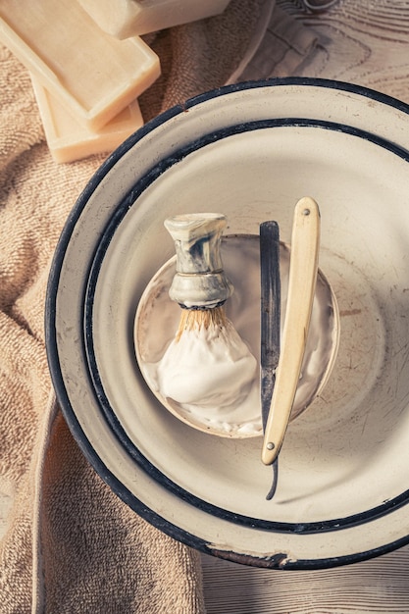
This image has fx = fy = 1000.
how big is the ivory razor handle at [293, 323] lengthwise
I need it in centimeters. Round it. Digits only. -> 14
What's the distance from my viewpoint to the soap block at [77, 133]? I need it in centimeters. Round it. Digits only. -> 64
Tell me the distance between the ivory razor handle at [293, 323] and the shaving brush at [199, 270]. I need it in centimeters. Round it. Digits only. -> 6
